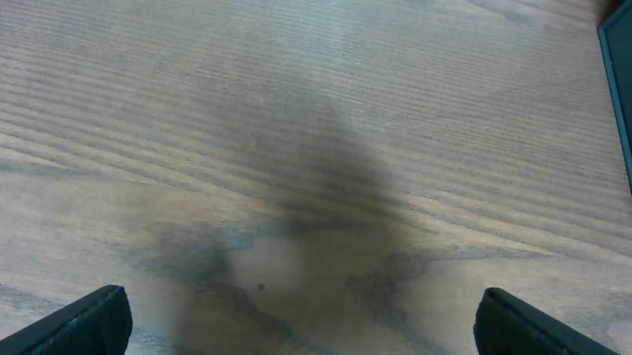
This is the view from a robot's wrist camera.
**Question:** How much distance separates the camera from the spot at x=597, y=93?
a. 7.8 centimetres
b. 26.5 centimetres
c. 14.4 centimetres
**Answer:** b.

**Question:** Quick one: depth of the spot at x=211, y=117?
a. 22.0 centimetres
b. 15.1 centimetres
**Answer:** a.

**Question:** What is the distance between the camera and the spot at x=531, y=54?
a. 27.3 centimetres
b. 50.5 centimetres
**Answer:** a.

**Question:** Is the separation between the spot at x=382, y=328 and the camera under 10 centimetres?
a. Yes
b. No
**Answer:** b.

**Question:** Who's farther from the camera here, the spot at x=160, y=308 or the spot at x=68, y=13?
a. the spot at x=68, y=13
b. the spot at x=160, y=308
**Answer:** a.

